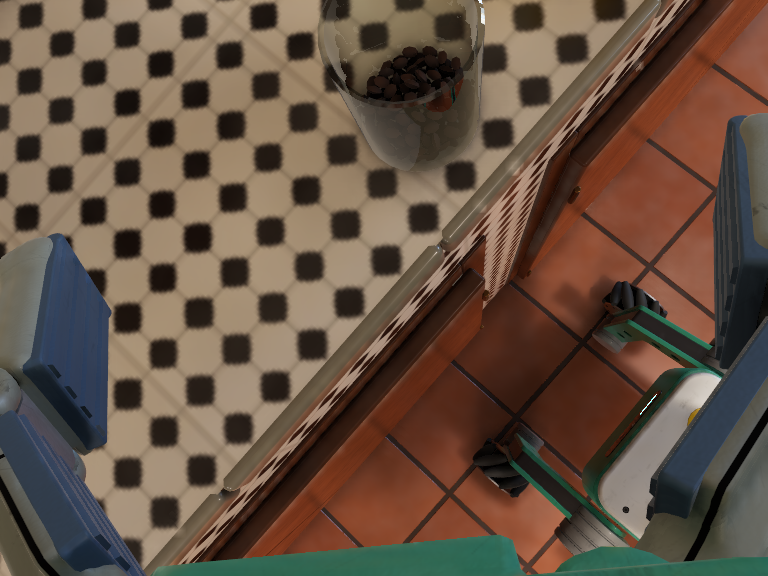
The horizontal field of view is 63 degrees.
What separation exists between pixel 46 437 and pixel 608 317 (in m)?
1.180

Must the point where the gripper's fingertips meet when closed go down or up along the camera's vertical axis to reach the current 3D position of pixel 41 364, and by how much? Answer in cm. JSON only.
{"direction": "down", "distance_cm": 2.5}

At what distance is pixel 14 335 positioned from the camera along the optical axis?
0.101 meters

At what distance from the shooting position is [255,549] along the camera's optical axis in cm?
57.2

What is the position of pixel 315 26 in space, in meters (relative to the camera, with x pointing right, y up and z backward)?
(-0.043, 0.166, -0.396)

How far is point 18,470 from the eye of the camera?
80mm

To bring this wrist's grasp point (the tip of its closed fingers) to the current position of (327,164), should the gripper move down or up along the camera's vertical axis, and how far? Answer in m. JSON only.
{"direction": "up", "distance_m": 0.063}

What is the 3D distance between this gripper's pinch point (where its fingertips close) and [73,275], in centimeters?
6.3

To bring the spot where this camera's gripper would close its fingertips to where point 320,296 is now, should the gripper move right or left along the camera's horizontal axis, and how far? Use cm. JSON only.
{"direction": "left", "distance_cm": 3.8}

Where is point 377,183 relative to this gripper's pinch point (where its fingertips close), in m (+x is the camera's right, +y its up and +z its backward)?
(-0.004, 0.050, -0.252)

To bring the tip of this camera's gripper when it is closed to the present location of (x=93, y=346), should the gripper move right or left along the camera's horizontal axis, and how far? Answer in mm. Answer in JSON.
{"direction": "left", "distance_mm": 55}

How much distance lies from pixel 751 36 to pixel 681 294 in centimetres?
54.6

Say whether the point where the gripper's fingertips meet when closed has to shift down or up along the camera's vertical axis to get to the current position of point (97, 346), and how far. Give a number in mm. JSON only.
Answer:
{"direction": "down", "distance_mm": 24}

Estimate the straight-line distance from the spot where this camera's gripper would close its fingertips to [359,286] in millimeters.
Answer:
246

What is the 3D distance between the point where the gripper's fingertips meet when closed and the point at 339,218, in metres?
0.256

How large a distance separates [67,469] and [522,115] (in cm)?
33.3

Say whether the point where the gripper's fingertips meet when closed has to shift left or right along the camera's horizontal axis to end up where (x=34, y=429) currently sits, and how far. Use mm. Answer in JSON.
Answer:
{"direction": "left", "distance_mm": 49}

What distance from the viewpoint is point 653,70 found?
1.714ft

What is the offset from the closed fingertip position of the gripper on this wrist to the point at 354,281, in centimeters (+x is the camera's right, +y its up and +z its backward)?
(-1.7, -0.9, -24.6)

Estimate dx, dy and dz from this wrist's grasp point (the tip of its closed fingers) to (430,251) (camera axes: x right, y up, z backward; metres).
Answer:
(0.028, 0.009, -0.241)
